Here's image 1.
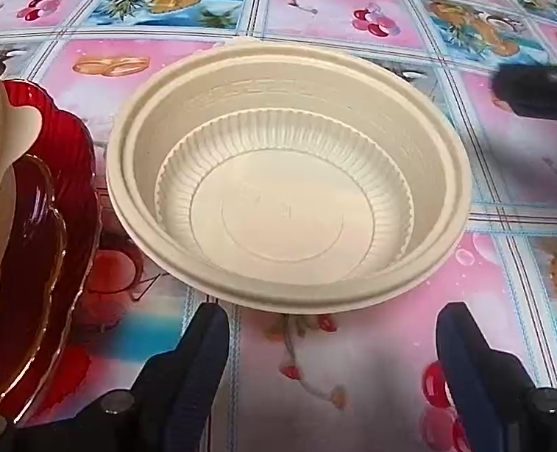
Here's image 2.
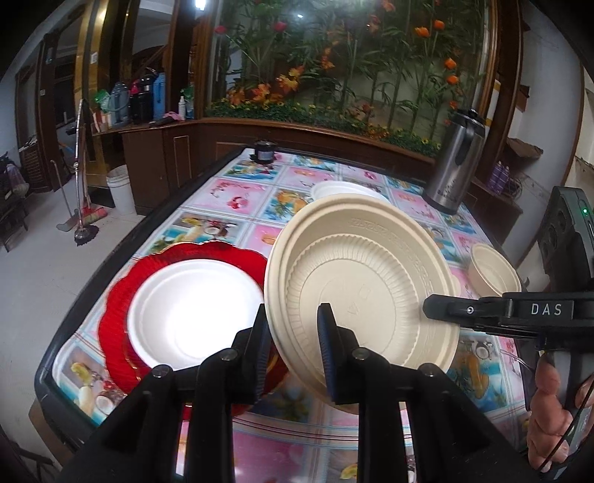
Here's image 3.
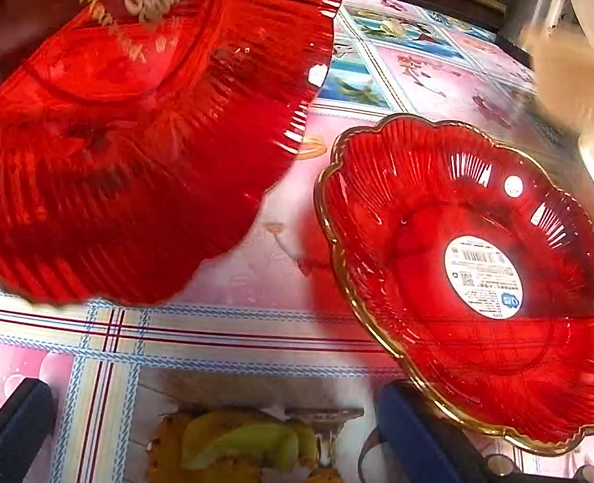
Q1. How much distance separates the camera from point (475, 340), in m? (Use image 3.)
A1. 0.138m

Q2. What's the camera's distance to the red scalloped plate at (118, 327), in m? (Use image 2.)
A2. 0.163m

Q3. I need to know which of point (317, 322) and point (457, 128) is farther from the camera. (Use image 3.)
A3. Point (457, 128)

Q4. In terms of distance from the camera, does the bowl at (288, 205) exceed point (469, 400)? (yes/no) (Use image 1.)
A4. Yes

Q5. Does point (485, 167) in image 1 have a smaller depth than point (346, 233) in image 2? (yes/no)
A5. No

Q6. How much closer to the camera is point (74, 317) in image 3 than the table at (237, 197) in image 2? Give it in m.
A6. 0.326m

